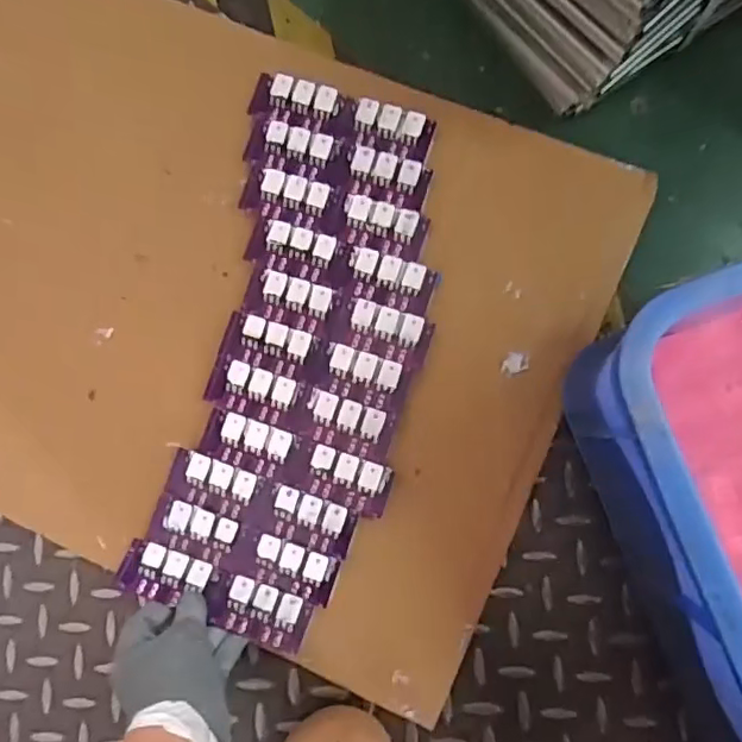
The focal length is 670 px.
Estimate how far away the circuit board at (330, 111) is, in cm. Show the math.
Opposite edges: (254, 91), (433, 137)
Physical size ≈ 15.5 cm
Size in pixels = √((433 - 254)² + (137 - 91)²) = 185 px
Depth = focal length × physical size / size in pixels = 670 × 15.5 / 185 = 56.1 cm
